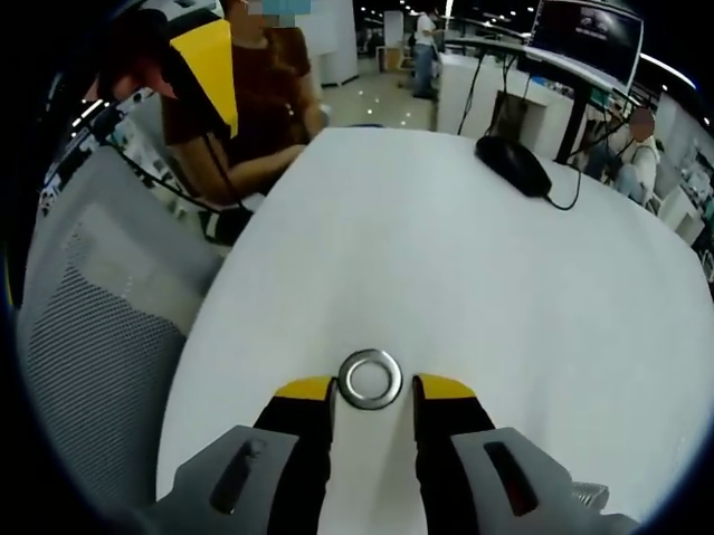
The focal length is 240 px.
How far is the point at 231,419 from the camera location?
0.112 metres

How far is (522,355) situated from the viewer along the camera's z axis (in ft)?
0.383

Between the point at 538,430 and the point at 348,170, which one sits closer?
the point at 538,430

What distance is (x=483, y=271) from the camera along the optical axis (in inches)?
6.11

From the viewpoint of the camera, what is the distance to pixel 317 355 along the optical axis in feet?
0.442

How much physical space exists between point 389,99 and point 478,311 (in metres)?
3.454

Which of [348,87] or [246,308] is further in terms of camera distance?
[348,87]

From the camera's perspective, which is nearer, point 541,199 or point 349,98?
point 541,199

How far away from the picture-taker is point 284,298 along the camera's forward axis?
6.30 inches

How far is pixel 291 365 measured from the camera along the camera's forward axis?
13.2cm

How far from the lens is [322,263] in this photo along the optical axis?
174 mm

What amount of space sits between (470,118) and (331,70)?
3244 millimetres

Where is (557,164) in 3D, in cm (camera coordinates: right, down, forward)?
(30.9, -16.4, 24.4)

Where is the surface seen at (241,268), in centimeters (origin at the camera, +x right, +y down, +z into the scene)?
(-9.6, 0.1, 18.1)

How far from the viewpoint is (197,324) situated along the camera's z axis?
0.507 feet

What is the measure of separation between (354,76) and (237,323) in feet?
16.860

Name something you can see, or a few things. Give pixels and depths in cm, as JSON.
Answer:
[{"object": "washer", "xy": [369, 379], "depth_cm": 12.4}]

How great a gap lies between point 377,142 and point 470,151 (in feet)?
0.407
